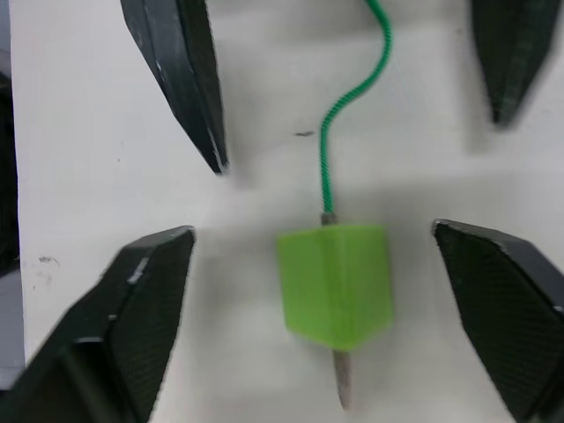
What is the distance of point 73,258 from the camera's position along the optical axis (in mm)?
115

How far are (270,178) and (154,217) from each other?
4.0 cm

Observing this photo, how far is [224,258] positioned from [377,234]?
0.046 m

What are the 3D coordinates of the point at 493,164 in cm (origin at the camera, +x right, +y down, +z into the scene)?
(6.2, -1.3, 10.0)

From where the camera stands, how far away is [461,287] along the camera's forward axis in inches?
3.27

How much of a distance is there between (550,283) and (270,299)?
6.7 cm

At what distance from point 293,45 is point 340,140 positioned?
36mm

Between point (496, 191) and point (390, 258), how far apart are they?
0.119ft

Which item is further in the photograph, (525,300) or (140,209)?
(140,209)

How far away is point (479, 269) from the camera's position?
77 millimetres

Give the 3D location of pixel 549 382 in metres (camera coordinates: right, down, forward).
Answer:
(0.047, 0.031, 0.060)

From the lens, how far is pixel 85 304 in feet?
0.200

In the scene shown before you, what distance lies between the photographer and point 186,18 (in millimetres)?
76

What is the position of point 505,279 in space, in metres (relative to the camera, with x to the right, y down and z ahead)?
(0.044, 0.014, 0.068)

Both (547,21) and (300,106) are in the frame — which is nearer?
(547,21)

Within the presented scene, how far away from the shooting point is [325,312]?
0.280ft

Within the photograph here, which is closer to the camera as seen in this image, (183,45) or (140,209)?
(183,45)

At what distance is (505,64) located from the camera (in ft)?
0.265

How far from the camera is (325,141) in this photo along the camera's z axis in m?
0.107

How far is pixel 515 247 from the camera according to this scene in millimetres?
71

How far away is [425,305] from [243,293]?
52 millimetres
